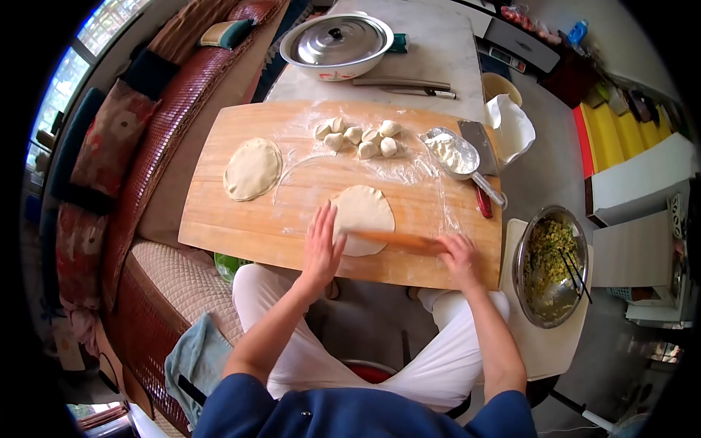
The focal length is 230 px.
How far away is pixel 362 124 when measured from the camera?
583mm

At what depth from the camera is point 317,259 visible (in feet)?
1.384

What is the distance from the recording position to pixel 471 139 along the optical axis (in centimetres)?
55.5

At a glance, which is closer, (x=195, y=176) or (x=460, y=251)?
(x=460, y=251)

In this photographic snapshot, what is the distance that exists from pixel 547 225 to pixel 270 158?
81.3 cm

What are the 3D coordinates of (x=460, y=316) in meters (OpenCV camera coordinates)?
(0.243, 0.218, 0.490)

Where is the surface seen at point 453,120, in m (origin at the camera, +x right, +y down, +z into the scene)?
(0.273, -0.327, 0.580)

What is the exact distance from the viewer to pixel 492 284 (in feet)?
1.629

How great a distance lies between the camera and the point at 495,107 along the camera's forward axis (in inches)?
23.22

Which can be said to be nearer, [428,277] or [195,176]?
[428,277]

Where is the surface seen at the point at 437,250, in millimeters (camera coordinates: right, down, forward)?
(162, 47, 468)

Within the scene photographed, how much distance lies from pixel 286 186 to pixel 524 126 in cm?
82.7

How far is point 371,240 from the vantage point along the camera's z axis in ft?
1.492

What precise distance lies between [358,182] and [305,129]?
0.758 ft

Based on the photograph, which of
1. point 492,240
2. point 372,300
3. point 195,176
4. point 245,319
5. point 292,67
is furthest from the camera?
point 372,300

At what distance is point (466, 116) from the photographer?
1.944 feet

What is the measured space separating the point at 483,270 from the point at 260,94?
1.265 m

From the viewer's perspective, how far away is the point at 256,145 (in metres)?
0.566

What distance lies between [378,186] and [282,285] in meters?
0.343

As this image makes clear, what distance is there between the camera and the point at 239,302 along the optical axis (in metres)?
0.449

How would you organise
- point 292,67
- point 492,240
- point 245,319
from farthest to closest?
point 292,67
point 492,240
point 245,319

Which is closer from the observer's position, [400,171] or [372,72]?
[400,171]

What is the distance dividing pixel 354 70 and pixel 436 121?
296 millimetres
